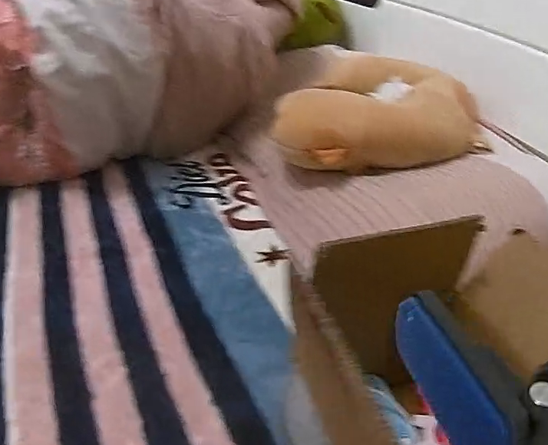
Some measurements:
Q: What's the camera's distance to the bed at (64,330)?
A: The depth is 40.4cm.
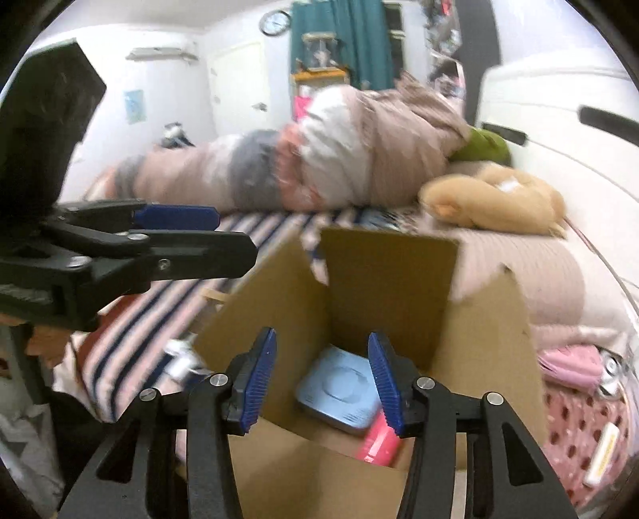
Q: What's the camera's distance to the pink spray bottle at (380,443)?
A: The depth is 17.9cm.
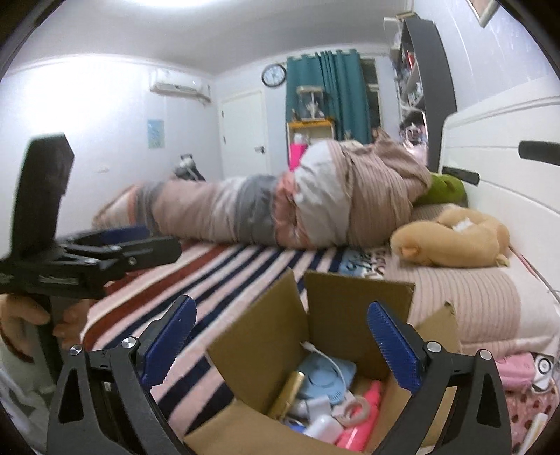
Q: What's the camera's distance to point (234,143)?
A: The depth is 332.5cm.
